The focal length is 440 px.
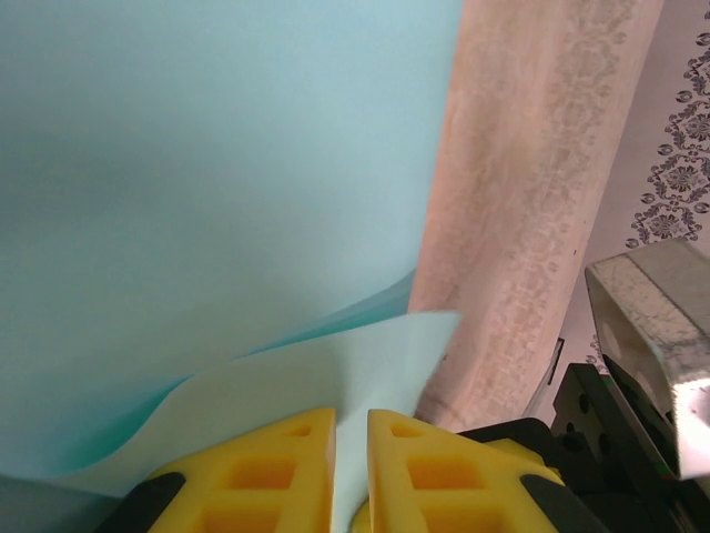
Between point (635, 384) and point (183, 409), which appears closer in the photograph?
point (183, 409)

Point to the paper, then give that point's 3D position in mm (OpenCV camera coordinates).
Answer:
(333,366), at (-3, 20, 91)

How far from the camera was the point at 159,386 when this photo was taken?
6.1 cm

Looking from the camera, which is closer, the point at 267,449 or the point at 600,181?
the point at 267,449

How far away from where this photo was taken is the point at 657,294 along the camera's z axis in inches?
3.65

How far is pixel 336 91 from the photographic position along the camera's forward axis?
2.89 inches

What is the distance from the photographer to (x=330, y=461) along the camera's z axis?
0.079 metres

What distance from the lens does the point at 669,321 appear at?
0.087 meters

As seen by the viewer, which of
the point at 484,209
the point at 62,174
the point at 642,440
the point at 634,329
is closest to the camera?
the point at 62,174

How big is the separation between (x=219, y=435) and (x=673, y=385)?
0.087 m

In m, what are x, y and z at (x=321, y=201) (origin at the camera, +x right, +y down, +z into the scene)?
(-0.005, -0.012, 0.079)

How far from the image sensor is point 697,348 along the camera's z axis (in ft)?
0.267

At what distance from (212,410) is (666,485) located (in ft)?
0.374

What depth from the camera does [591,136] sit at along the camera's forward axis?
1.010ft

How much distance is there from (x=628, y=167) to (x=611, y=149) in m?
0.134

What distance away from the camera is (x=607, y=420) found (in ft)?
0.420

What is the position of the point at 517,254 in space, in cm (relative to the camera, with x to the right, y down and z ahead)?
(8.6, -0.8, 22.1)

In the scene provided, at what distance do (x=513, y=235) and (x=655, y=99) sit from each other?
1.478ft

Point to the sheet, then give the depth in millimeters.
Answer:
(222, 167), 59 millimeters
